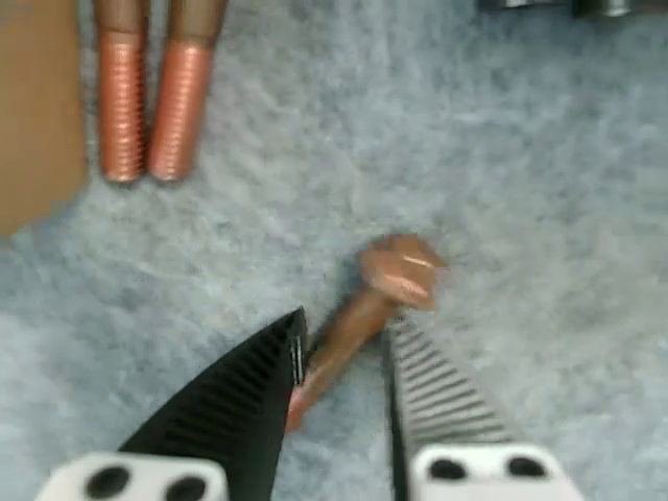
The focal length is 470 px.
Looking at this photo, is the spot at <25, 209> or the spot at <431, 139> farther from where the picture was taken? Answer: the spot at <431, 139>
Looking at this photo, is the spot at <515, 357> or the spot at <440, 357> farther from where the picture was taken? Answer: the spot at <515, 357>
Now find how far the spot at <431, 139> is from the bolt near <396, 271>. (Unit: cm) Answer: 3.0 cm
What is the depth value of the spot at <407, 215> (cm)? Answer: 11.0 cm
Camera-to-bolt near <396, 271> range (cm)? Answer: 10.6 cm
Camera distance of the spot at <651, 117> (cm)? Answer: 10.2 cm
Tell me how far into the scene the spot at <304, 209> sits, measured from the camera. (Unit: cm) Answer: 11.0 cm
